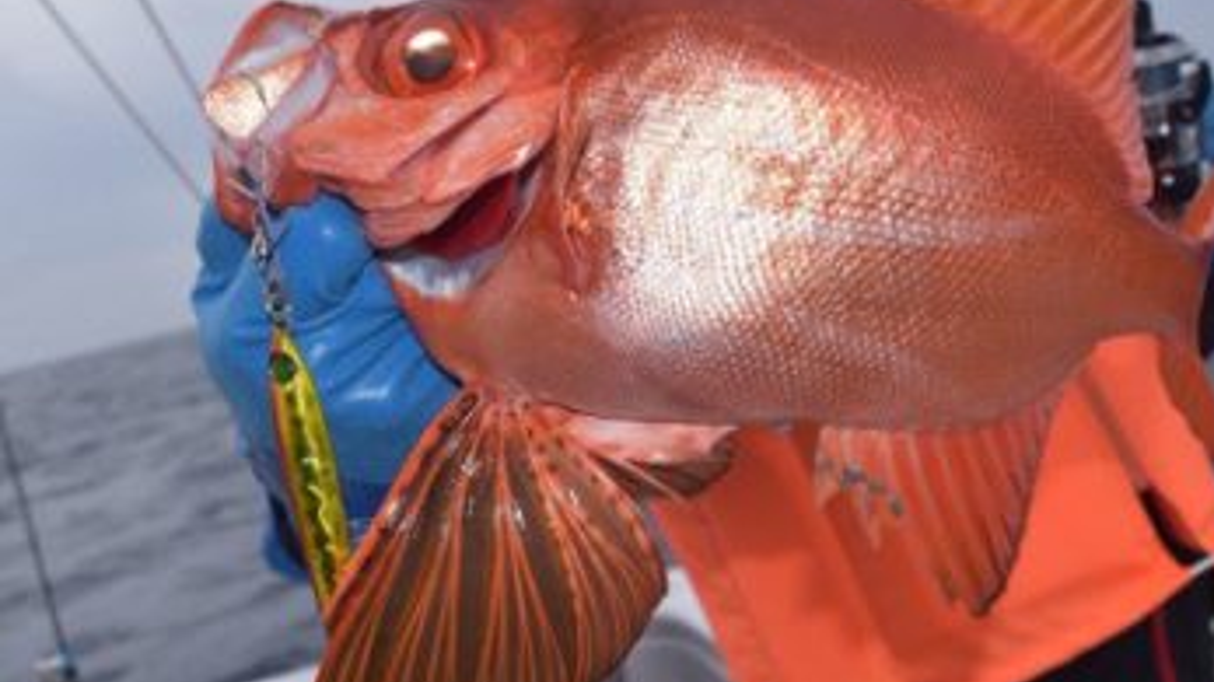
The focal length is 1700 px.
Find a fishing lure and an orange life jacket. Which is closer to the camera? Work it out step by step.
Fishing lure: pixel (302, 431), depth ≈ 47.1 cm
Orange life jacket: pixel (890, 617), depth ≈ 84.5 cm
Depths: 47.1 < 84.5
Closer: fishing lure
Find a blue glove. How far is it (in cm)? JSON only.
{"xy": [330, 347], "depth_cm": 60.0}
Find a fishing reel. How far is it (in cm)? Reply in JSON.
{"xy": [1170, 110], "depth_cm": 82.2}
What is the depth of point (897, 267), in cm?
47.2
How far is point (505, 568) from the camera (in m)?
0.453
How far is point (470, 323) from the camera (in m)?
0.468
